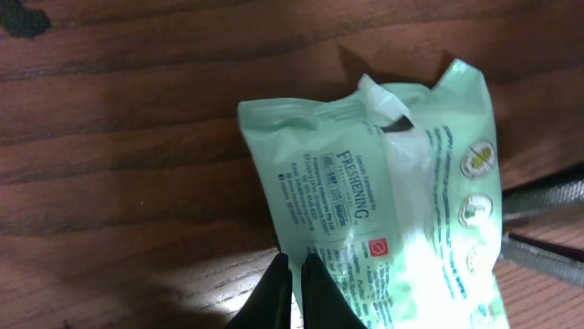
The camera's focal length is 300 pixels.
depth of point column 68, row 260
Measured from the camera, point column 68, row 260 is 92 mm away.
camera to point column 338, row 20 distance pls
The range from the camera to point column 338, row 20 is 101 mm.
How far into the scene is point column 359, row 212, counting from the camera?
The depth of point column 359, row 212 is 87 mm.
Range to point column 66, row 84?
Seen from the camera, point column 66, row 84 lies at a depth of 87 mm.
depth of point column 250, row 135
The distance between the lens and point column 250, row 135 is 89 mm.
How far is point column 250, row 135 to point column 23, row 32?
Straight-line distance, point column 250, row 135 to point column 23, row 32: 70 mm.
Point column 359, row 212 and point column 58, row 121: distance?
Measured in 3D, the distance from point column 359, row 212 to point column 58, row 121 is 94 mm.
